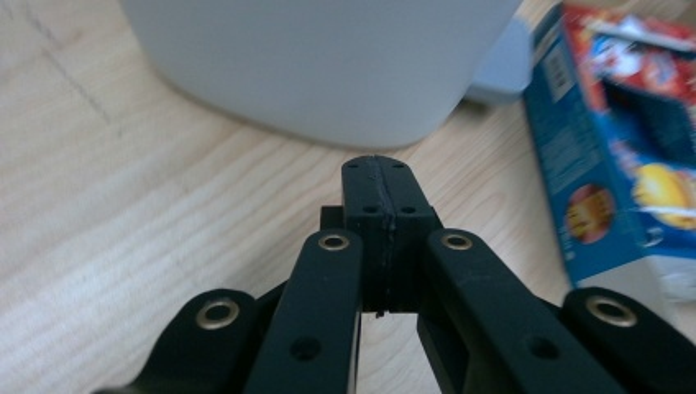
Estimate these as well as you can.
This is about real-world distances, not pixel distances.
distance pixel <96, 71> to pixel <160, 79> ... 3.3 cm
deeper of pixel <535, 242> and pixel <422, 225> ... pixel <535, 242>
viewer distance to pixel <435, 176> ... 18.6 cm
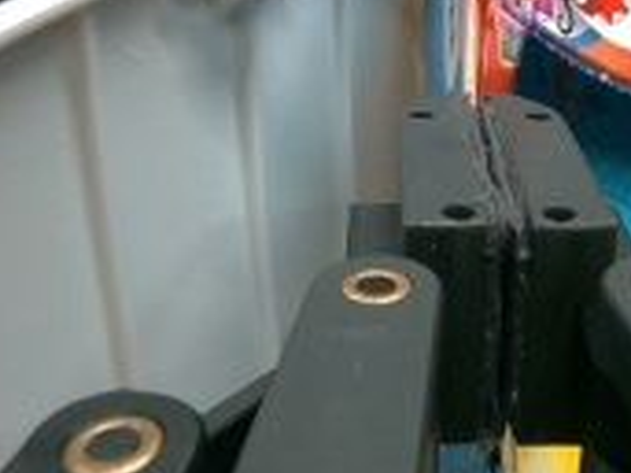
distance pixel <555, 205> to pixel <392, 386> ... 3.4 cm
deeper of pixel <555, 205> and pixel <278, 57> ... pixel <278, 57>
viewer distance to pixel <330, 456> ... 5.8 cm
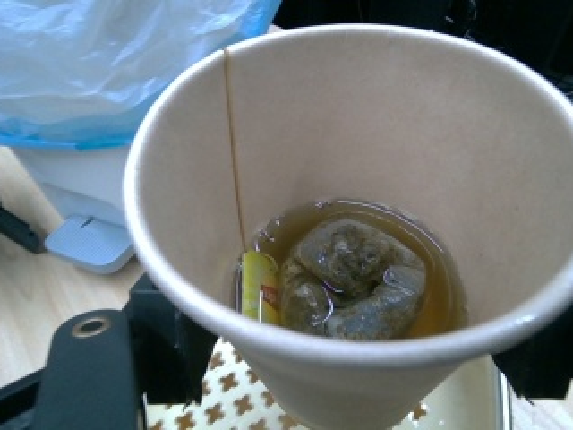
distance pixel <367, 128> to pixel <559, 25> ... 168.2 cm
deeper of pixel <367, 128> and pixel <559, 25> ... pixel <559, 25>
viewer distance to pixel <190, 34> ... 20.0 cm
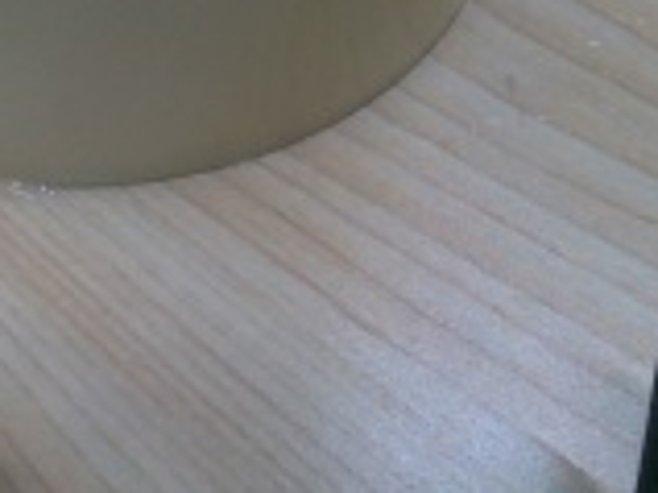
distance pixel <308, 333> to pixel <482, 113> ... 4.6 cm
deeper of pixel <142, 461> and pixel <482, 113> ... pixel <482, 113>
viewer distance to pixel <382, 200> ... 12.6 cm
